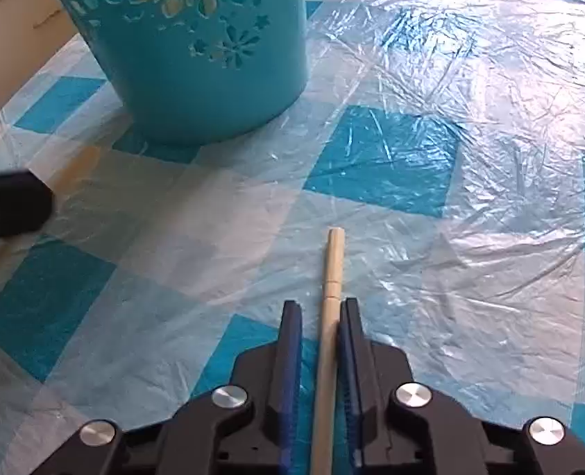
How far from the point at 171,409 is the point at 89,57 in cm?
27.1

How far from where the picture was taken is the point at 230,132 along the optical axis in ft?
0.62

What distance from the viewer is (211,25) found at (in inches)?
5.73

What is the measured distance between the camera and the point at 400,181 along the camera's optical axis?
160mm

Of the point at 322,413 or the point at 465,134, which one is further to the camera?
the point at 465,134

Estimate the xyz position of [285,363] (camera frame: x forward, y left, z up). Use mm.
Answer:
(96, 2, -29)

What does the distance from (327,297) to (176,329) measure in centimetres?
5.2

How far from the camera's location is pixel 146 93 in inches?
6.75

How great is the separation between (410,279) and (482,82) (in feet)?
0.39

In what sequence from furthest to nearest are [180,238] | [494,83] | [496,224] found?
[494,83]
[180,238]
[496,224]

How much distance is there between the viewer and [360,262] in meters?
0.14

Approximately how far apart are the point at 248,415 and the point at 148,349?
6.8 cm

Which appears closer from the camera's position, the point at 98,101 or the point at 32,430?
the point at 32,430

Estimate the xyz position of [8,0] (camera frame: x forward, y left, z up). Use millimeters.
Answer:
(842, 799, 628)

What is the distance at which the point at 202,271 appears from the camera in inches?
5.94

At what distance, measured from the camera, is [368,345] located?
0.332ft

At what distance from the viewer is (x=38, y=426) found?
0.12 meters

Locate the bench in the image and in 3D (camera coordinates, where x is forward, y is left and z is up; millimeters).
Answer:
[565, 233], at (131, -98, 0)
